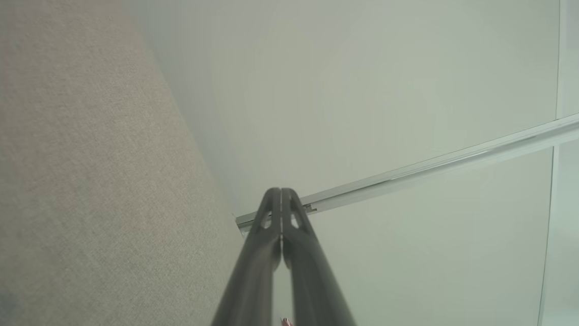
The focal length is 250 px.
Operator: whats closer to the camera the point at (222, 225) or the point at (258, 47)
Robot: The point at (222, 225).
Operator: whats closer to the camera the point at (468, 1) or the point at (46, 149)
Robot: The point at (46, 149).
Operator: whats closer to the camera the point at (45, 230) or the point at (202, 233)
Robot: The point at (45, 230).
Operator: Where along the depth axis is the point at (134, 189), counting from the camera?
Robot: 22 cm.
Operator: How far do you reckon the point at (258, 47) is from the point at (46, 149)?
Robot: 55 cm.
